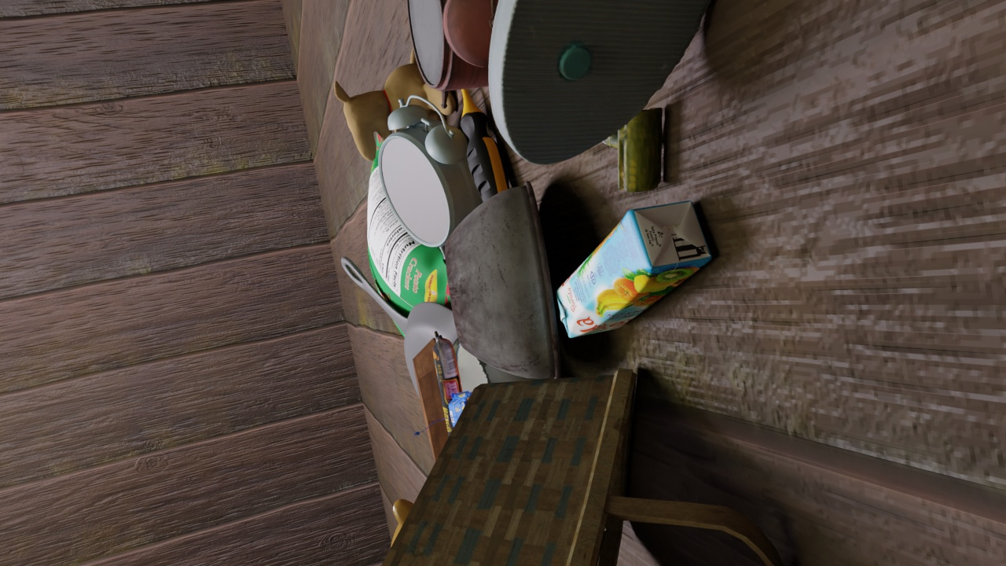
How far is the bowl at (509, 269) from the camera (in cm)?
52.2
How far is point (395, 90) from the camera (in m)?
0.719
